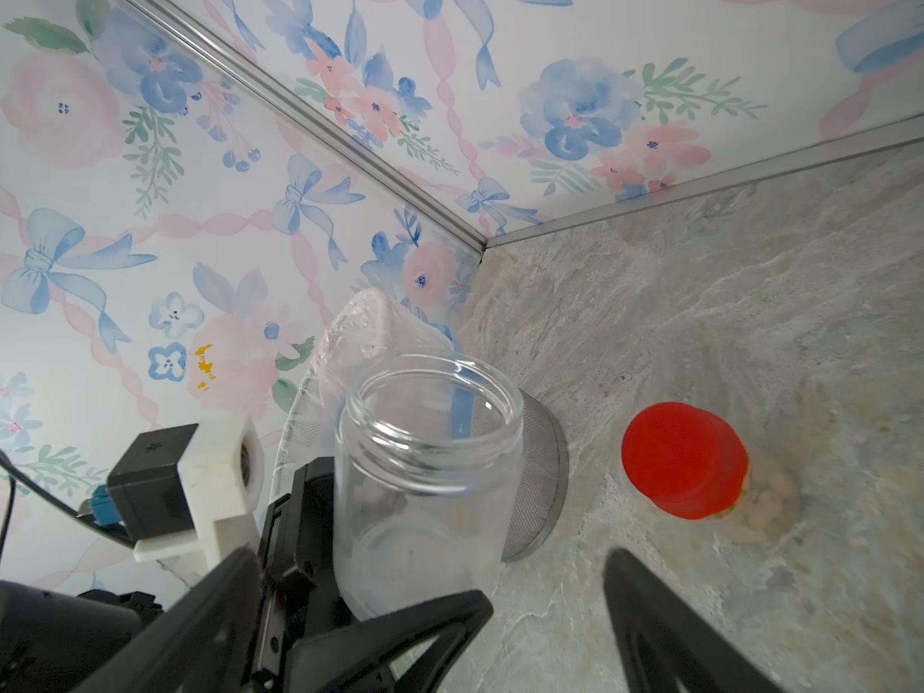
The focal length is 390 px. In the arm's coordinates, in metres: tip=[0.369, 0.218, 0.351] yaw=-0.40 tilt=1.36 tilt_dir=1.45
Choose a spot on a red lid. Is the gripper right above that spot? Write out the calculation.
Red lid: at (685, 460)
Where the gripper would land: (859, 681)
Gap right in the image ≈ -0.001 m
Gap up in the image ≈ 0.098 m
Image right, in the arm's axes = (cos(yaw), sin(yaw)) = (cos(-0.40), sin(-0.40)) = (0.921, -0.389)
Image up, in the arm's axes = (-sin(yaw), cos(yaw)) = (0.389, 0.921)
Move = gap right × image right + gap up × image up = -0.001 × (0.921, -0.389) + 0.098 × (0.389, 0.921) = (0.037, 0.091) m
Target = tip + move = (0.369, 0.218) + (0.037, 0.091) = (0.406, 0.309) m
Length of the move = √(0.037² + 0.091²) = 0.098 m
Lined up (within 0.02 m)? 0.098 ≥ 0.02, so no
